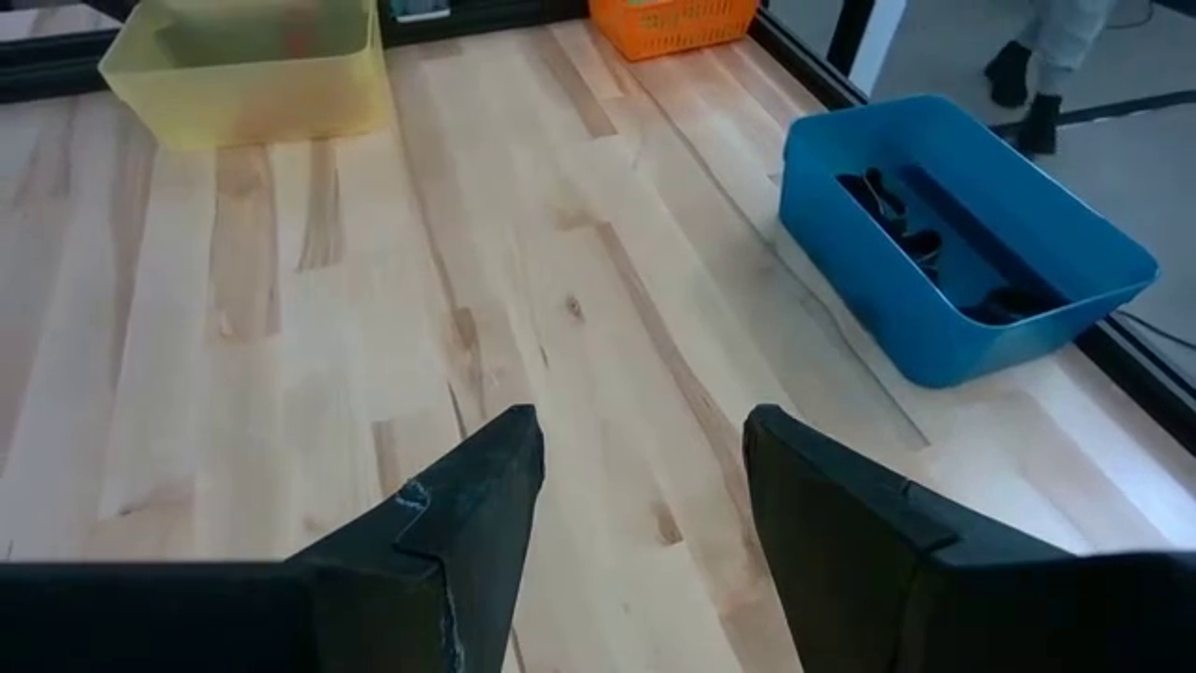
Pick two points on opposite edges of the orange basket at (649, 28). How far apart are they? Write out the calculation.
Real size ≈ 13.9 cm
Edges: (600, 29), (746, 29)
Apparent size = 746 - 600 = 146 px
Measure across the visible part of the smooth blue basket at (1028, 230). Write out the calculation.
Real size ≈ 14.1 cm
Edges: (848, 304), (1025, 159)
Apparent size = √((1025 - 848)² + (304 - 159)²) = 229 px
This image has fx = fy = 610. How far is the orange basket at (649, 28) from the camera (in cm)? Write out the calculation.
Depth = focal length × real size / apparent size = 610 × 13.9 / 146 = 58.1 cm
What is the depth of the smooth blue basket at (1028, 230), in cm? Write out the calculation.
Depth = focal length × real size / apparent size = 610 × 14.1 / 229 = 37.6 cm
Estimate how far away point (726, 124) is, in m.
0.501
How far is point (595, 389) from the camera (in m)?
0.337
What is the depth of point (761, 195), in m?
0.444
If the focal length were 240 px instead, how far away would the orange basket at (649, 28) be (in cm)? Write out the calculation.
Depth = focal length × real size / apparent size = 240 × 13.9 / 146 = 22.8 cm
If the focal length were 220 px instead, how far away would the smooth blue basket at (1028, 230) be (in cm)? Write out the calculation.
Depth = focal length × real size / apparent size = 220 × 14.1 / 229 = 13.5 cm
